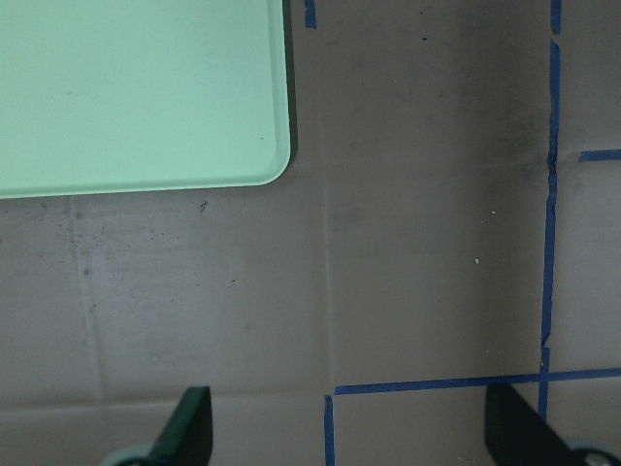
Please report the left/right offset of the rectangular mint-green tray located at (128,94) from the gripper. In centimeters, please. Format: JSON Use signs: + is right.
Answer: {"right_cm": -18.9}
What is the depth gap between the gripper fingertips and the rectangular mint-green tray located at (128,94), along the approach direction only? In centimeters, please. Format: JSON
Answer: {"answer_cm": 28.3}
